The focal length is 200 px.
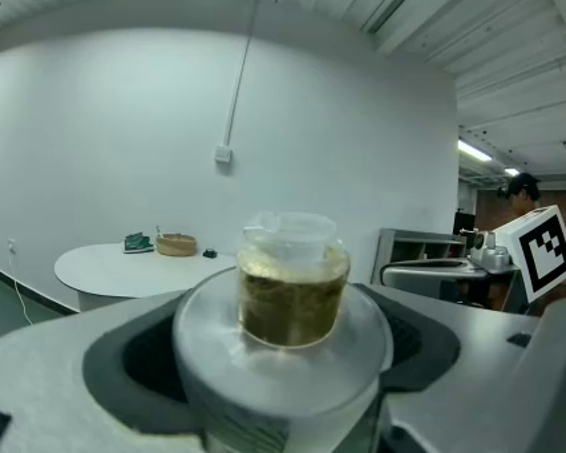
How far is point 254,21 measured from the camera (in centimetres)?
94.5

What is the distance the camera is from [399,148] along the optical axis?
1.304 m

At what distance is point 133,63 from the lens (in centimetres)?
84.6

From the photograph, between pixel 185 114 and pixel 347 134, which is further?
pixel 347 134

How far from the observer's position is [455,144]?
56.16 inches

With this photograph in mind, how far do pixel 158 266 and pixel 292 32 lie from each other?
1.678 m

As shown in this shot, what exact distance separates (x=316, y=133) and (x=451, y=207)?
55.38 inches

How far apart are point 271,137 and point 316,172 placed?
35.3 centimetres

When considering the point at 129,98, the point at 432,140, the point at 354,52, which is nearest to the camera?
the point at 129,98

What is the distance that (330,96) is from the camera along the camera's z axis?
1.141 m

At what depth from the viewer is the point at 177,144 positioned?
101.7 cm

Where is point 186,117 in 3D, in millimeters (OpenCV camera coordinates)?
(-574, -631, 997)

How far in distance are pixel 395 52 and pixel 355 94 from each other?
69.2 centimetres

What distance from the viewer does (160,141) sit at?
0.992 meters

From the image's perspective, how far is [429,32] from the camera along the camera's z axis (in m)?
0.930

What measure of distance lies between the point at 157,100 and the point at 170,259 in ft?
3.114

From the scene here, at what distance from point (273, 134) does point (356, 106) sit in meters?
0.643

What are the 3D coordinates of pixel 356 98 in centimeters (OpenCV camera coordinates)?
(52.9, -87.5, 118.0)

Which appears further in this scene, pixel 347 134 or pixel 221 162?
pixel 347 134

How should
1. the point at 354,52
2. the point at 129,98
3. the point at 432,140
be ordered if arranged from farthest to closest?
the point at 432,140 → the point at 354,52 → the point at 129,98

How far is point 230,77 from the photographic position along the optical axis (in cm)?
100.0

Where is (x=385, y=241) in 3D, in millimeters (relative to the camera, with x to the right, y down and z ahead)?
(690, 113, 1286)

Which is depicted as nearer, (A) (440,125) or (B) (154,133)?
(B) (154,133)
